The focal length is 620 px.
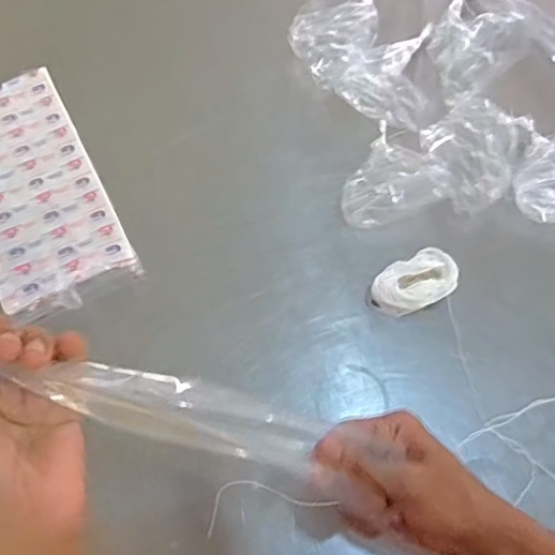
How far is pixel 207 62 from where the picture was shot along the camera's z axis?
3.236ft

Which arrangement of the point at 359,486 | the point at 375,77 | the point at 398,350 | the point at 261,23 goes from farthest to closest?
the point at 261,23, the point at 375,77, the point at 398,350, the point at 359,486

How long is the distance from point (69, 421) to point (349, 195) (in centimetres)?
45.5

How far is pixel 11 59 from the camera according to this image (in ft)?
3.29

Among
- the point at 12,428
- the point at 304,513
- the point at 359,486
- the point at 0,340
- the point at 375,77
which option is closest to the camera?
the point at 0,340

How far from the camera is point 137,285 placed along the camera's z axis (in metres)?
0.71

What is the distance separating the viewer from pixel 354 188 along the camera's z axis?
0.71m

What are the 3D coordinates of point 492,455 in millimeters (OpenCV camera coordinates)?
(221, 182, 637)

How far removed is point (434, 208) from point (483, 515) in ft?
1.33

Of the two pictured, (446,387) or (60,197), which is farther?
(60,197)

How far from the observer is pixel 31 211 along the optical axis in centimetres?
75.2

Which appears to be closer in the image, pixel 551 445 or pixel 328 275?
pixel 551 445

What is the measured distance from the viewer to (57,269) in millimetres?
721

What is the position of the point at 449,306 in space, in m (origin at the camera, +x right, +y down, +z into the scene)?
(0.188, 0.031, 0.673)

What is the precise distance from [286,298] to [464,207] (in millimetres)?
236

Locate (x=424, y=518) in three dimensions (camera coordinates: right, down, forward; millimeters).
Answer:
(98, 159, 414)

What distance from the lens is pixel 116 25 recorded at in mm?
1000

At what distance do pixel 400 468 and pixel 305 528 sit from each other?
234 millimetres

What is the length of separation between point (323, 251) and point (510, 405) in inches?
10.64

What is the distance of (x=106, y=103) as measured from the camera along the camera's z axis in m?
1.02

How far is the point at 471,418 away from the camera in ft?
2.14

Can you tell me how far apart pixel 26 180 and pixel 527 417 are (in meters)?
0.64

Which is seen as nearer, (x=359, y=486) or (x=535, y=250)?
(x=359, y=486)
